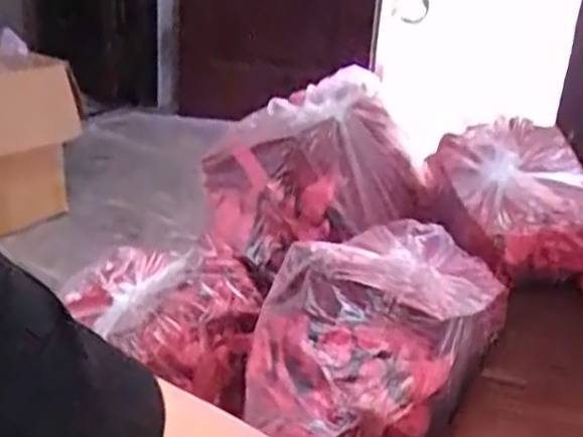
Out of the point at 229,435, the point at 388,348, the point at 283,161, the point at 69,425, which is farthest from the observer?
the point at 283,161

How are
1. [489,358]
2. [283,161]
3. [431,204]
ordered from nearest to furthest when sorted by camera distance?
[489,358] < [283,161] < [431,204]

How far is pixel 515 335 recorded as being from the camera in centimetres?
63.6

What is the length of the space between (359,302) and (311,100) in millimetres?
279

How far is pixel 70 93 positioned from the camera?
80.60 inches

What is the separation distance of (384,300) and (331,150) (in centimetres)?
23.6

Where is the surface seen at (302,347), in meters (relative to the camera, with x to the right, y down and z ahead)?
(0.009, 0.101, 0.568)

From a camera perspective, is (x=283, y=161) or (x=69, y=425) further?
(x=283, y=161)

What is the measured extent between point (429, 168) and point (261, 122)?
0.221m

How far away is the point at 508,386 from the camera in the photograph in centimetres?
58.7

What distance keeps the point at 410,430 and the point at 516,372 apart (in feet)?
0.418

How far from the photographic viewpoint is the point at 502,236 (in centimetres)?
71.8

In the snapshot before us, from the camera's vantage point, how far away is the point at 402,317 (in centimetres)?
54.4

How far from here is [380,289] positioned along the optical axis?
0.551 meters

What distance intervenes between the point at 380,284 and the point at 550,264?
23.3 cm

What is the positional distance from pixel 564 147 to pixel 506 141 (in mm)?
76

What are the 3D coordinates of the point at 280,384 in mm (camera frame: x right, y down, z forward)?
(-9, 132, 582)

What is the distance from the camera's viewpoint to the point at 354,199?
0.762m

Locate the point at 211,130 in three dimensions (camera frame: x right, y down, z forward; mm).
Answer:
(-285, -316, 2635)

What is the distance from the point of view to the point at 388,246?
0.646m

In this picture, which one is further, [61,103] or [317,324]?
[61,103]

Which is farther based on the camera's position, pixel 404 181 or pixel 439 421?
pixel 404 181

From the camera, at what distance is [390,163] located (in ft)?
2.514
